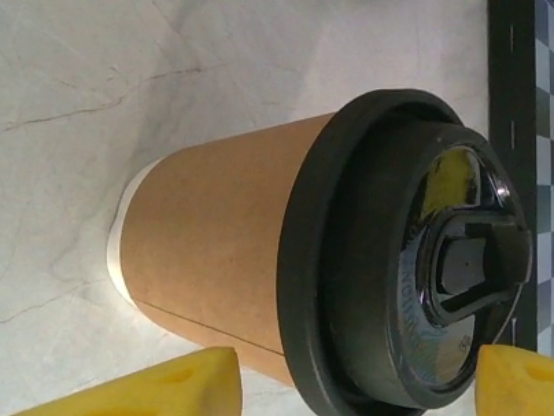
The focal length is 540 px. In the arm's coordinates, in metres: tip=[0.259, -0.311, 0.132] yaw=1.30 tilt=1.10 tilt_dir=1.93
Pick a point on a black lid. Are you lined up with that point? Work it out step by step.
Black lid: pixel (405, 251)
Going straight down, the gripper lands at: (25, 317)
Gap right in the picture ≈ 0.025 m
Gap up in the picture ≈ 0.019 m
Picture right, in the arm's axes = (cos(yaw), sin(yaw)) = (cos(1.30), sin(1.30)) = (0.267, 0.964)
Picture up, in the arm's axes = (-sin(yaw), cos(yaw)) = (-0.964, 0.267)
Move = gap right × picture right + gap up × picture up = 0.025 × (0.267, 0.964) + 0.019 × (-0.964, 0.267) = (-0.012, 0.029) m
New position = tip + move = (0.259, -0.311) + (-0.012, 0.029) = (0.247, -0.282) m
Distance to move = √((-0.012)² + 0.029²) = 0.031 m
Lined up (within 0.02 m)? 0.031 ≥ 0.02, so no
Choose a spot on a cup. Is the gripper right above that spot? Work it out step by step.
Cup: pixel (350, 245)
Going straight down, the gripper lands at: (25, 317)
Gap right in the picture ≈ 0.014 m
Gap up in the picture ≈ 0.021 m
Picture right, in the arm's axes = (cos(yaw), sin(yaw)) = (cos(1.30), sin(1.30)) = (0.267, 0.964)
Picture up, in the arm's axes = (-sin(yaw), cos(yaw)) = (-0.964, 0.267)
Move = gap right × picture right + gap up × picture up = 0.014 × (0.267, 0.964) + 0.021 × (-0.964, 0.267) = (-0.017, 0.019) m
New position = tip + move = (0.259, -0.311) + (-0.017, 0.019) = (0.242, -0.292) m
Distance to move = √((-0.017)² + 0.019²) = 0.025 m
Lined up (within 0.02 m)? 0.025 ≥ 0.02, so no
